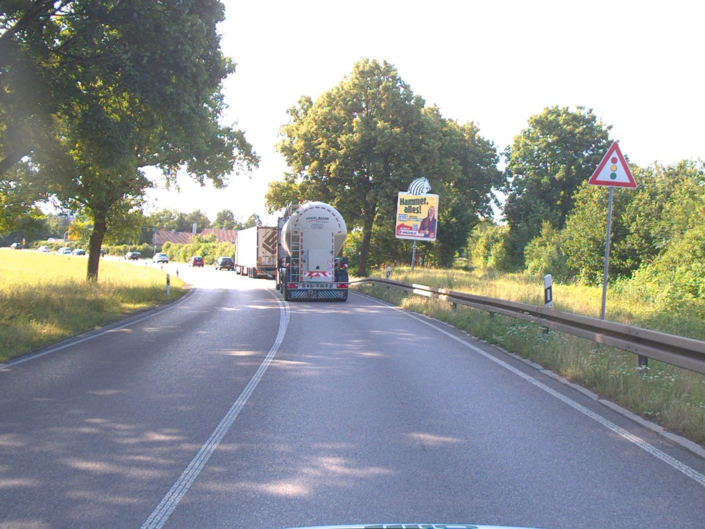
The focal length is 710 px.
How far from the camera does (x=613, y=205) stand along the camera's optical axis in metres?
34.4

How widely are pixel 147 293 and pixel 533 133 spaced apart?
49439 millimetres

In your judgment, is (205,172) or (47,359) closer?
(47,359)

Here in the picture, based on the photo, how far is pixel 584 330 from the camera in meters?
10.3

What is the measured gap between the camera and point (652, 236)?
103 ft

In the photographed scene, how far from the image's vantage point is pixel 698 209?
2628 centimetres

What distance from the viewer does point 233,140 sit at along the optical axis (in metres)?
40.2

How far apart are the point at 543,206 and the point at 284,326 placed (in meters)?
50.6

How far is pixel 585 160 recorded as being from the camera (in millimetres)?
65595

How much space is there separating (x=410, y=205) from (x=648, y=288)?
20812mm

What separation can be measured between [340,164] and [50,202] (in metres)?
18.5

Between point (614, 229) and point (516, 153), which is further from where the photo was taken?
point (516, 153)

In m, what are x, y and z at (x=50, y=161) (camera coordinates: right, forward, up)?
(-10.78, 25.96, 3.51)

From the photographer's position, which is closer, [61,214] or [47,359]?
[47,359]

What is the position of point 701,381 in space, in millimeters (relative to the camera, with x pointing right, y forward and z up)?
(3569, 7144, -1147)

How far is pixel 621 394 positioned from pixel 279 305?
18.0m

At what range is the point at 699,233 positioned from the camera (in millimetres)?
22015

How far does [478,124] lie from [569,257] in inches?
1603

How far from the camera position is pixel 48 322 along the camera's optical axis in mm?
16964

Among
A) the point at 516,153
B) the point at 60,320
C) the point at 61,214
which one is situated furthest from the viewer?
the point at 516,153

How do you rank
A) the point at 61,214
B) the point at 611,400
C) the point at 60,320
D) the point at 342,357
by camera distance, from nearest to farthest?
the point at 611,400, the point at 342,357, the point at 60,320, the point at 61,214

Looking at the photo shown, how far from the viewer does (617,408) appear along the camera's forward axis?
298 inches

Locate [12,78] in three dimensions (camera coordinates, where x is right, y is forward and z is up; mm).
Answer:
(-7529, 16105, 3930)
